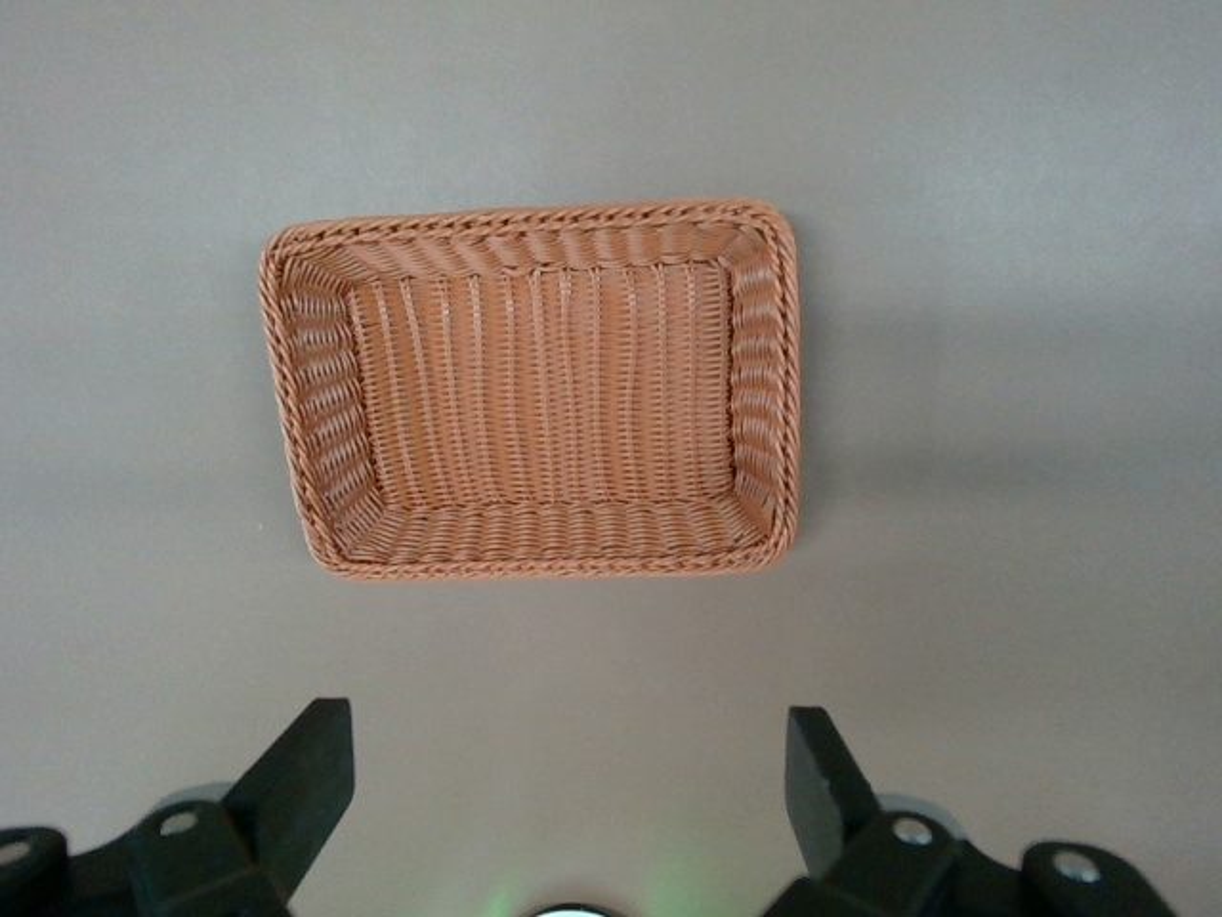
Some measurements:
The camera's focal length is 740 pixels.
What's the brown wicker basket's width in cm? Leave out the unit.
24.4
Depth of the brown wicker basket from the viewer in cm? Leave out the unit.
54.8
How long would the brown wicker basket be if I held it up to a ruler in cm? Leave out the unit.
34.4
